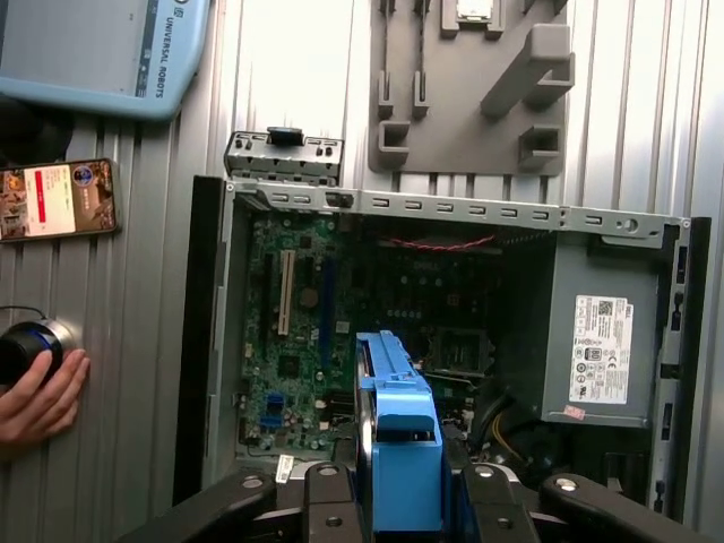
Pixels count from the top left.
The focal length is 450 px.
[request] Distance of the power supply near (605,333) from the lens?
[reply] 32.2 cm
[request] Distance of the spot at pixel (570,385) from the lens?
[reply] 32.3 cm
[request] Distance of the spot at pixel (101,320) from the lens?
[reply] 47.7 cm
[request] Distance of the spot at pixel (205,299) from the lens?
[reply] 30.4 cm
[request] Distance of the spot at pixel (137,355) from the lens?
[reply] 47.9 cm
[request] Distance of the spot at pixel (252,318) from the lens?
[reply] 46.0 cm
